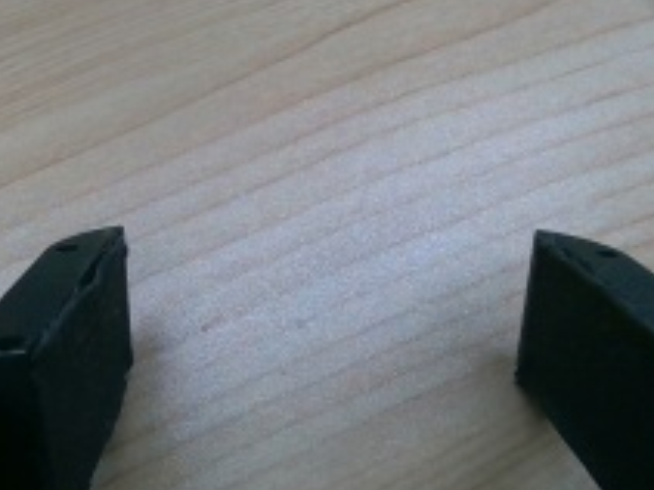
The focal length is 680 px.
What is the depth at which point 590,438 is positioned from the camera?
0.081m

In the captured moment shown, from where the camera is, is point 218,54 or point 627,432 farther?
point 218,54

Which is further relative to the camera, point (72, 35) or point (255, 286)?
point (72, 35)

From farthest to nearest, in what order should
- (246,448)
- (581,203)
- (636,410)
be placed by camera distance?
(581,203) → (246,448) → (636,410)

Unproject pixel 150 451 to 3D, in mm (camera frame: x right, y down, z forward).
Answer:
(-26, 31, 98)

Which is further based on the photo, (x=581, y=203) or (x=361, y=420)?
(x=581, y=203)

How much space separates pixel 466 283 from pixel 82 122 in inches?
3.06

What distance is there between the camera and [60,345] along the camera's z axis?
68 millimetres

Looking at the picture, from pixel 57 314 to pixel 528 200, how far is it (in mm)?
88

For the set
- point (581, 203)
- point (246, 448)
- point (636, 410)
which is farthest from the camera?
point (581, 203)

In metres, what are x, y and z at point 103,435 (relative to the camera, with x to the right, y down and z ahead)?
(-0.029, 0.024, 0.084)

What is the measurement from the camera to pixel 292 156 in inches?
4.99

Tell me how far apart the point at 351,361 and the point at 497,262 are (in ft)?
0.104

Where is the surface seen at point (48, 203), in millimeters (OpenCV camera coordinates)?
(-50, -8, 117)

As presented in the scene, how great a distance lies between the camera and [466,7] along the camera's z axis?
0.151m

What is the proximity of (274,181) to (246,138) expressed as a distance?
1.2 centimetres

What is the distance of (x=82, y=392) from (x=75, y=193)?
5.5 centimetres

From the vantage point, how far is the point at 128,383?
102 mm

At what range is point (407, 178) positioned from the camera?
0.126 metres

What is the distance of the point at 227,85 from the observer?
0.134 meters

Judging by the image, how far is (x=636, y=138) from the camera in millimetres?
136

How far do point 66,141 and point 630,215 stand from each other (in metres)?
0.105

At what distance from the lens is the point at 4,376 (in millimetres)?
62
